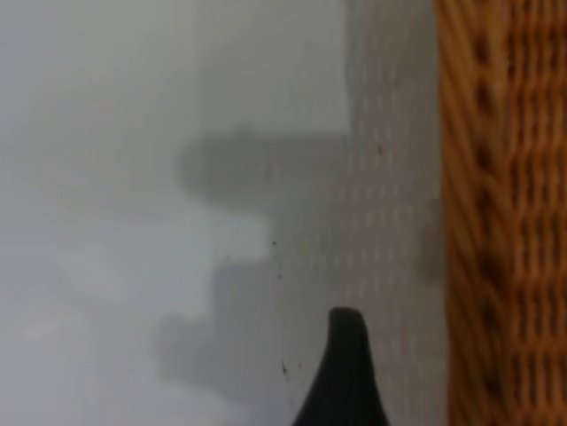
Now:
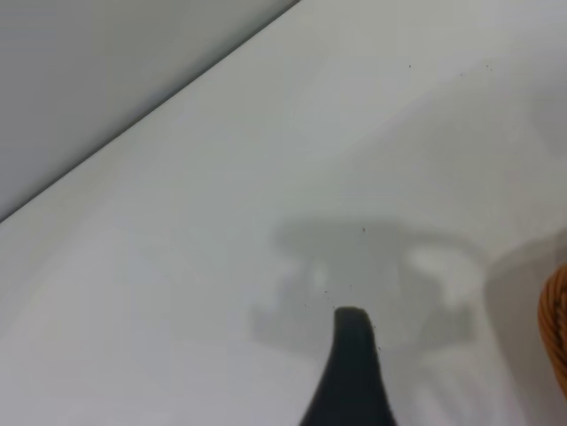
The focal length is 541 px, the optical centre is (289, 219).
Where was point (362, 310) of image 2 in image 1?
[330, 280]
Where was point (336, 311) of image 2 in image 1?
[282, 268]
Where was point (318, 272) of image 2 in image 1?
[271, 189]
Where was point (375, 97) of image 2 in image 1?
out of view
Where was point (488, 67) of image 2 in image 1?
out of view
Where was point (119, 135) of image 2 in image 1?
out of view
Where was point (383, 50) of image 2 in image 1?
out of view
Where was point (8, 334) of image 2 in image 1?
out of view
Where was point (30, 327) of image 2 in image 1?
out of view
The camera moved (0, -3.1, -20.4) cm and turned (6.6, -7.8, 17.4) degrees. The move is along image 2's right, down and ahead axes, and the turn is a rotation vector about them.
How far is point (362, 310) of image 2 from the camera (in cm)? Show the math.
Same point in image 1: (330, 280)
Lens distortion: small
Corrected for the turn = (330, 280) rotated by (-6.6, 7.8, -17.4) degrees = (433, 318)
Shift in x = 433 − 362 = 71 px
Pixels from centre = 433 − 289 = 144 px
Depth = (focal length × move right − pixels from centre × move ahead) / shift = (541 × 0 − 144 × (-20.4)) / 71 = (0 − (-2937.6)) / 71 = 2937.6 / 71 = 41.4 cm
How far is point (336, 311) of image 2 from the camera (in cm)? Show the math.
Same point in image 1: (282, 268)
Lens distortion: small
Corrected for the turn = (282, 268) rotated by (-6.6, 7.8, -17.4) degrees = (380, 320)
Shift in x = 380 − 336 = 44 px
Pixels from centre = 380 − 289 = 91 px
Depth = (focal length × move right − pixels from centre × move ahead) / shift = (541 × 0 − 91 × (-20.4)) / 44 = (0 − (-1856.4)) / 44 = 1856.4 / 44 = 42.2 cm
